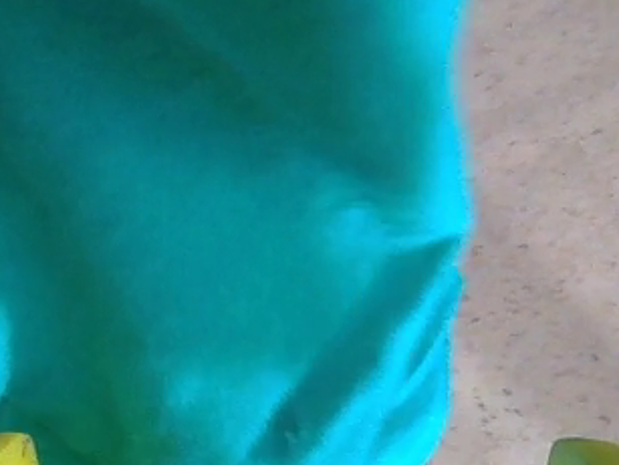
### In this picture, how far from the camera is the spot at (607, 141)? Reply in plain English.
About 48.6 centimetres from the camera.

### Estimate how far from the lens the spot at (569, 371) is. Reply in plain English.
About 39.6 centimetres.

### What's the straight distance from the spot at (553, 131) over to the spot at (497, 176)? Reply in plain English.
I'd say 6.4 centimetres.

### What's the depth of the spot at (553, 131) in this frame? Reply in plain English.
Roughly 46.6 centimetres.

